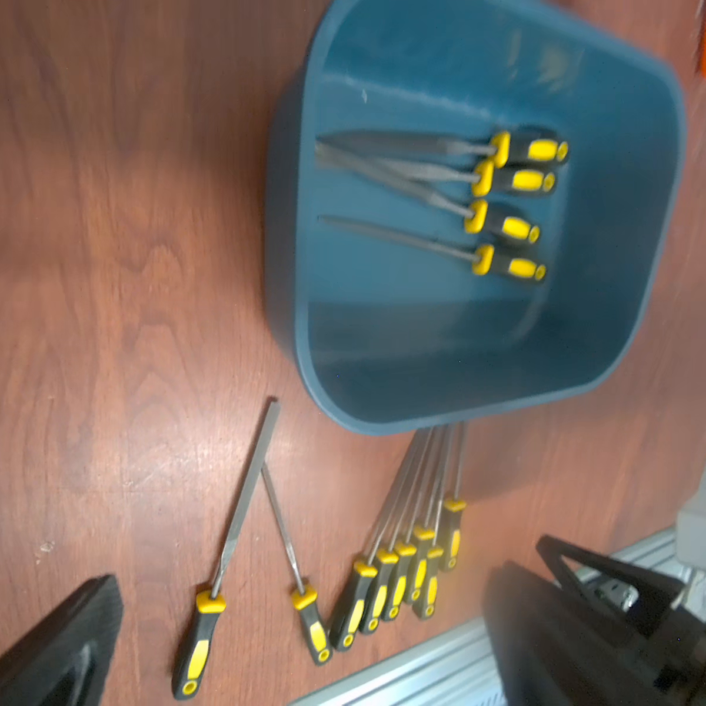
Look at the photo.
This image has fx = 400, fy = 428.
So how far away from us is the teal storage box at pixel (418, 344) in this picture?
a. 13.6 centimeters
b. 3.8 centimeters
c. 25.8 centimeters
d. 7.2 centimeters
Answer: c
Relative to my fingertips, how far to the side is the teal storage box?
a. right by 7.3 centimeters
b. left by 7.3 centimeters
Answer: a
